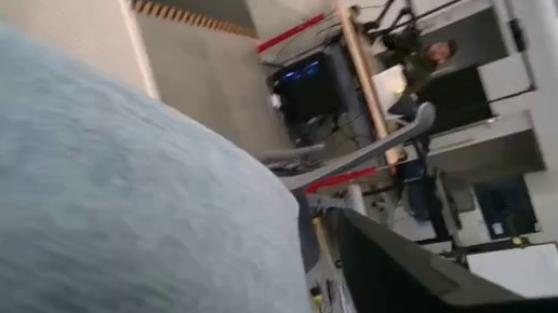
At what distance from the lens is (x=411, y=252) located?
0.245 ft

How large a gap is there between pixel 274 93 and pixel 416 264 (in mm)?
2482

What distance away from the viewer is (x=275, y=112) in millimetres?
2476

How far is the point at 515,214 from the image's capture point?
2171 millimetres

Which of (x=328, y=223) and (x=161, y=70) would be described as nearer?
(x=161, y=70)

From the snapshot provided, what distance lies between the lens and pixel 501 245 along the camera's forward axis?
2.174 m

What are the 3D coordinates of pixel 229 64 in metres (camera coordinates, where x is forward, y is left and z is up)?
(2.135, 0.303, 0.561)

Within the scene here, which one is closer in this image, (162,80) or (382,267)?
(382,267)

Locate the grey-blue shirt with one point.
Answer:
(74,191)

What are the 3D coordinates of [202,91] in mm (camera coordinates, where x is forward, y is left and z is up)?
(1807, 399, 339)

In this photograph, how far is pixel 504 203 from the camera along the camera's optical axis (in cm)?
219.2

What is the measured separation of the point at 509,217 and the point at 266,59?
1856 millimetres

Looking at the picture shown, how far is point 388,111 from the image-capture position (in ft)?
7.094

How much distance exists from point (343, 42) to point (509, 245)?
5.334 feet

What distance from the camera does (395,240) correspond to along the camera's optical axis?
81mm

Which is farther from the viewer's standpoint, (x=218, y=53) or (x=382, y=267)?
(x=218, y=53)

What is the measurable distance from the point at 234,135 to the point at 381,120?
0.873m

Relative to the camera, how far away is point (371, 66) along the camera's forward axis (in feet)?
7.489
